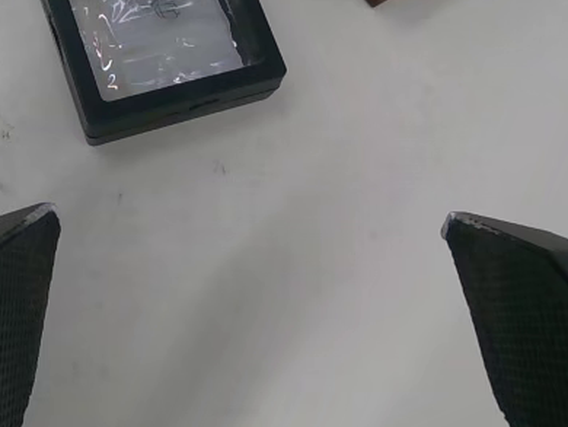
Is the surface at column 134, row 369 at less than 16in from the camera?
yep
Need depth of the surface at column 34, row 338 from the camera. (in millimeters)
86
